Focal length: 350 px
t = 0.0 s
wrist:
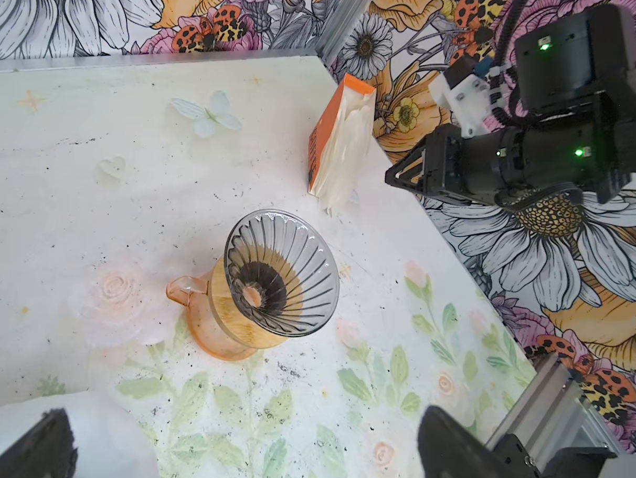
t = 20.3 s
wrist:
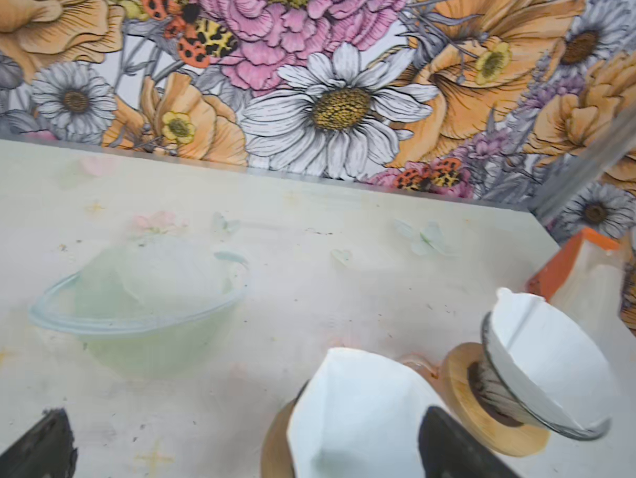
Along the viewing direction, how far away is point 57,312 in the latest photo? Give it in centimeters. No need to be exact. 36
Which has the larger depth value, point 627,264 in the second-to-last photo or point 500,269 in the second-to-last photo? point 500,269 in the second-to-last photo
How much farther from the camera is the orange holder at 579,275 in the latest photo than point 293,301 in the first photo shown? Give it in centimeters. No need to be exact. 25
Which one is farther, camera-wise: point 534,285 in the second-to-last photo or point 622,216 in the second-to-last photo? point 534,285 in the second-to-last photo
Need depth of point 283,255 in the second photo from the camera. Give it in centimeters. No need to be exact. 54
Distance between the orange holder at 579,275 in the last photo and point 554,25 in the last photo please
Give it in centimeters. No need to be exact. 37
